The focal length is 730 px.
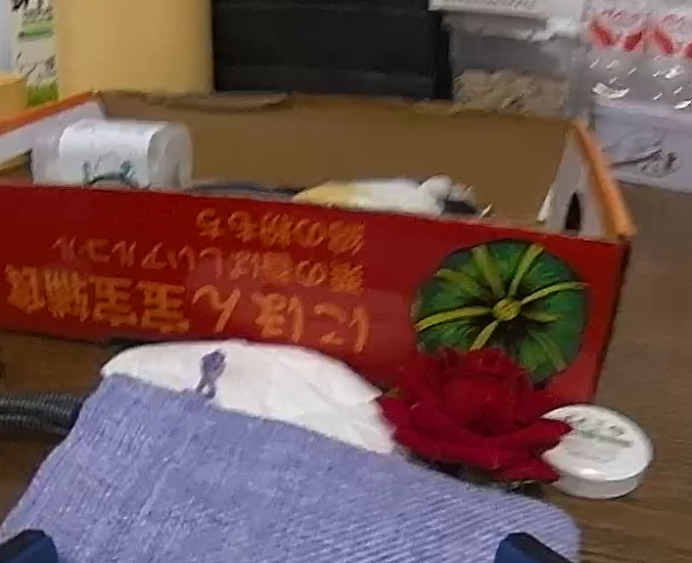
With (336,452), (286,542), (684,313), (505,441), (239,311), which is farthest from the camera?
(684,313)

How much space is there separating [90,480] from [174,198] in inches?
4.41

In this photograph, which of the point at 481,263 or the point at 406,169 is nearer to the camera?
the point at 481,263

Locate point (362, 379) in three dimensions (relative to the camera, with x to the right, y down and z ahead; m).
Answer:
(0.006, 0.035, 0.263)

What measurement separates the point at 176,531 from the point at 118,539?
14 millimetres

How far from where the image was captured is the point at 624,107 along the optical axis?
22.68 inches

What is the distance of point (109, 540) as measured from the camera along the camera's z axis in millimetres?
160

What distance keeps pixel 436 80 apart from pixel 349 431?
480 mm

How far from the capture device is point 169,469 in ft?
0.578

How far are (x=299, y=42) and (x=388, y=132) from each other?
24.8 cm

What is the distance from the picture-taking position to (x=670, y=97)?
628 millimetres

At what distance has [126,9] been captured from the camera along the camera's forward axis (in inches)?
21.24

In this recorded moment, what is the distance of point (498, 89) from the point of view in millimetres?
605

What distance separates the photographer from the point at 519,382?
23.0 centimetres

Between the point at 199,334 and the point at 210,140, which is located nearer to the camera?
the point at 199,334

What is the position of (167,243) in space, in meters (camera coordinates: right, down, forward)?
(-0.064, -0.014, 0.257)

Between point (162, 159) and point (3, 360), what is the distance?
0.480 ft

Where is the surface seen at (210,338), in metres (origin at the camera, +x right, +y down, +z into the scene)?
(-0.051, 0.021, 0.271)

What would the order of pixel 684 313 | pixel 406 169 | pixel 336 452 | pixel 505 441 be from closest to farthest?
1. pixel 336 452
2. pixel 505 441
3. pixel 684 313
4. pixel 406 169

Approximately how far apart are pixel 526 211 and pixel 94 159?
26.1 centimetres

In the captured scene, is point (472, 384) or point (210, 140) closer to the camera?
point (472, 384)

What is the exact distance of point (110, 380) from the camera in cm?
19.4

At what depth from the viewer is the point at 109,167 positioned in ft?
1.223
